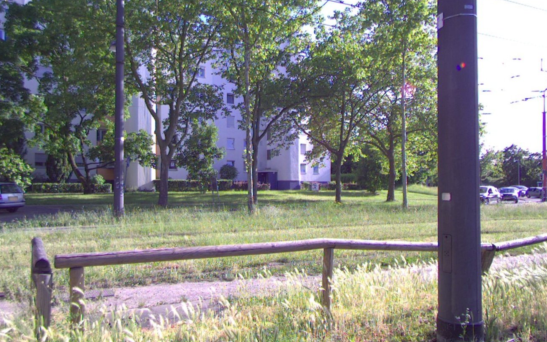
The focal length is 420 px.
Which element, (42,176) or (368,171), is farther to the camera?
(368,171)

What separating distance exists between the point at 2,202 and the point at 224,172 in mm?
31952

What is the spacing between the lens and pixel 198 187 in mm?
38512

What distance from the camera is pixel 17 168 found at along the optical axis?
1305 inches

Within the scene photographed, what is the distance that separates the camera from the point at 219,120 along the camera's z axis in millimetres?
52001

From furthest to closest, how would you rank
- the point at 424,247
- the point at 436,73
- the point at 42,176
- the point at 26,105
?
the point at 42,176 > the point at 26,105 > the point at 424,247 > the point at 436,73

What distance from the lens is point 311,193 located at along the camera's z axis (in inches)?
1636

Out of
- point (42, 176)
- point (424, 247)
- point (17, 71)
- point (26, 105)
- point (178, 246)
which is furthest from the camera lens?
point (42, 176)

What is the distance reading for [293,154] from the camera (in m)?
54.2

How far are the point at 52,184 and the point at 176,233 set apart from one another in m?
29.5

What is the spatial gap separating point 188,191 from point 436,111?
108 ft

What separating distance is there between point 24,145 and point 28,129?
4.99 ft

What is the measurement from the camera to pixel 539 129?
51.8 metres

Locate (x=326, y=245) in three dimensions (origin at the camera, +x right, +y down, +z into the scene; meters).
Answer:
(1.10, 1.52, 8.98)

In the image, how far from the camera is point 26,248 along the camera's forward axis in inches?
284

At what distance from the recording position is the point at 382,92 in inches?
1550

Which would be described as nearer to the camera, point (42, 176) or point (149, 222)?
point (149, 222)

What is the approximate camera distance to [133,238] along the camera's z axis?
951 centimetres

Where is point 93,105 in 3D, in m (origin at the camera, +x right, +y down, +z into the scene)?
(-11.25, -3.93, 25.16)

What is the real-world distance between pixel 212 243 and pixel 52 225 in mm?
4557

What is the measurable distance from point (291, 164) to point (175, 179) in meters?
17.0

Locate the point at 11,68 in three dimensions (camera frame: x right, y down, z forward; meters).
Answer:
(-17.72, -6.68, 26.67)
